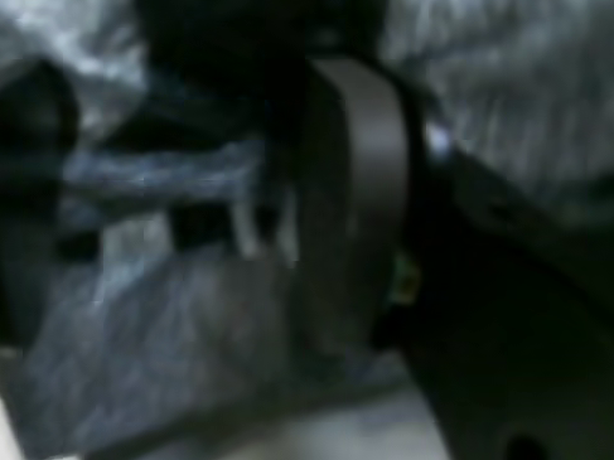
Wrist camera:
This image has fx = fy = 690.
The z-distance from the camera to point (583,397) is 0.07 metres.
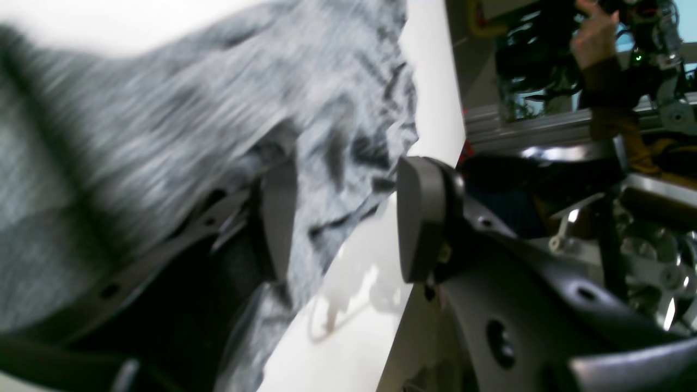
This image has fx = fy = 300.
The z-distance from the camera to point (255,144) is 0.15 metres.
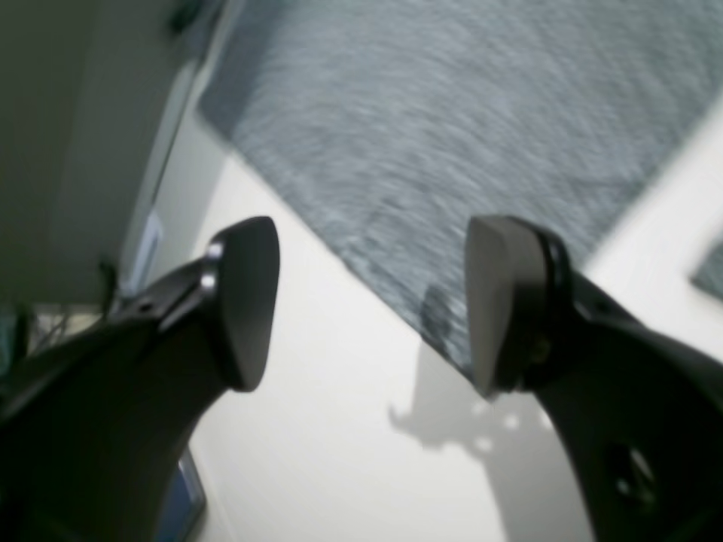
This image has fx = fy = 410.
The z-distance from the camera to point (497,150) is 0.24 metres.
